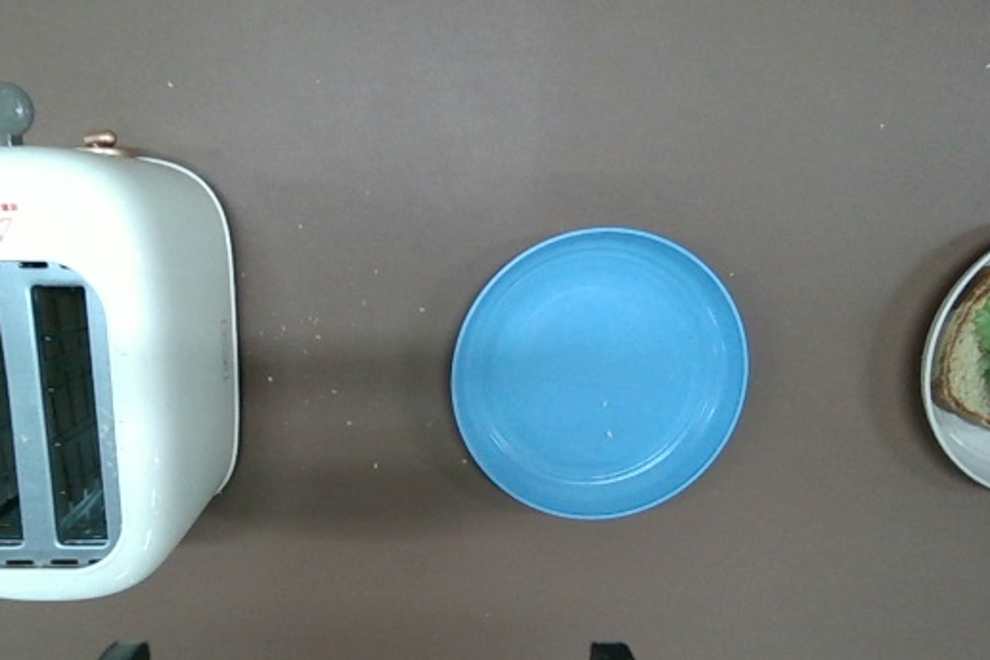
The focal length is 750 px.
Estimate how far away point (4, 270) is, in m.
0.333
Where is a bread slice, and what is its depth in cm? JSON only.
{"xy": [964, 389], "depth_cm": 50.6}
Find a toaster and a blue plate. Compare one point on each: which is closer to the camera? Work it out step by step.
Toaster: at (58, 379), depth ≈ 36.4 cm
Blue plate: at (602, 358), depth ≈ 50.9 cm
Compare the depths: 36.4 < 50.9
Closer to the camera: toaster
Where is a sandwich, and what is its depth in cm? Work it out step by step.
Pixel: (981, 351)
Edge pixels: (978, 274), (978, 423)
Size in the image = 423 - 274 = 149 px
Actual size ≈ 10.3 cm
Depth = focal length * actual size / size in the image = 750 * 10.3 / 149 = 51.8 cm
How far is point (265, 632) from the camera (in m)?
0.552
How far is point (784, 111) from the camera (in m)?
0.482
